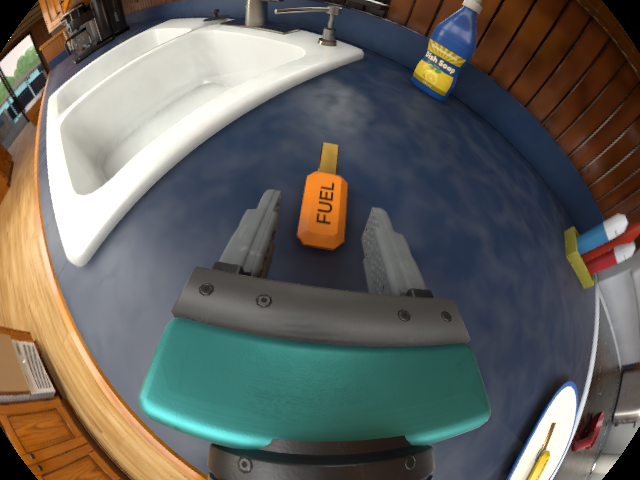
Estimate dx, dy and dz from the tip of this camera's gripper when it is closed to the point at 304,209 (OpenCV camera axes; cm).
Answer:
(-1.5, -0.7, 2.0)

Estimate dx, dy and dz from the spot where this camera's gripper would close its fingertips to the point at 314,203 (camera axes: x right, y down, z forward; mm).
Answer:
(-7, -12, 18)

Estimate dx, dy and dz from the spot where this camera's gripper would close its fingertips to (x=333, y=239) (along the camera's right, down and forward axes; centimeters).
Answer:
(0.7, 1.6, 1.1)

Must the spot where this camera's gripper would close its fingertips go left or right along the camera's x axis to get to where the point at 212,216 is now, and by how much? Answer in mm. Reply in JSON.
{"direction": "left", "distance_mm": 94}

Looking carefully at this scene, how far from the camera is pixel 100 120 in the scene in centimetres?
28.5

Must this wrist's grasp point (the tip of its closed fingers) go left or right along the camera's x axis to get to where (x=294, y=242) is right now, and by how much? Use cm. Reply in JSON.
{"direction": "left", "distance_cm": 2.3}

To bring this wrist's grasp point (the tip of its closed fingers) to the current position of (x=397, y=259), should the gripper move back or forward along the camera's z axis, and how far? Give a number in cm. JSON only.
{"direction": "back", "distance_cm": 4.8}

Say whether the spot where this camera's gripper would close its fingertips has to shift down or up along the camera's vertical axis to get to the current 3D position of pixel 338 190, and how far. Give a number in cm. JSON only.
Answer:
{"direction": "up", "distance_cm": 2.4}

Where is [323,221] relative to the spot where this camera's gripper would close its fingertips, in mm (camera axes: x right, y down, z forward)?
(0, 3, 13)

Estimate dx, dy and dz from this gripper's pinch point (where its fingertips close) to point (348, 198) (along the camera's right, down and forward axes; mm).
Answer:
(23, -21, 47)

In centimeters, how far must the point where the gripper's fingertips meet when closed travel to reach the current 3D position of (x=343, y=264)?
4.5

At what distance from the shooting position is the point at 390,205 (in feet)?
0.67

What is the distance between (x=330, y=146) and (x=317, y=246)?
4.51 inches

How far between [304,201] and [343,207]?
0.03 metres

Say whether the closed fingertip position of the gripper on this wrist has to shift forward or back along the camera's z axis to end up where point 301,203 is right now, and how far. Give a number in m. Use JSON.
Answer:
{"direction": "forward", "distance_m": 0.037}

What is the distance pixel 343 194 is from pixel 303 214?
0.127ft

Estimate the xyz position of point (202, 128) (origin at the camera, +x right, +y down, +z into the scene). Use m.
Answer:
(-0.124, -0.118, 0.193)

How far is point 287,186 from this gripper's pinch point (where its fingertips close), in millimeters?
61

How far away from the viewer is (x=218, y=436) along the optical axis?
29 millimetres

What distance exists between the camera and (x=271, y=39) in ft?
1.03
